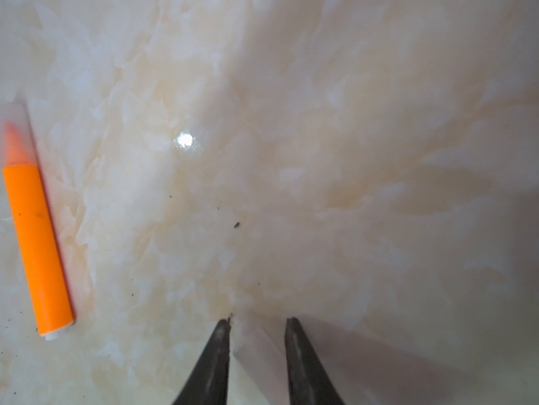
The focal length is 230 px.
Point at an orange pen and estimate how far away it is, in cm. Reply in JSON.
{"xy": [41, 263], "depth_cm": 13.2}
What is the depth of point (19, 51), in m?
0.138
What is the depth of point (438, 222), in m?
0.077
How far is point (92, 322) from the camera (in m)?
0.139
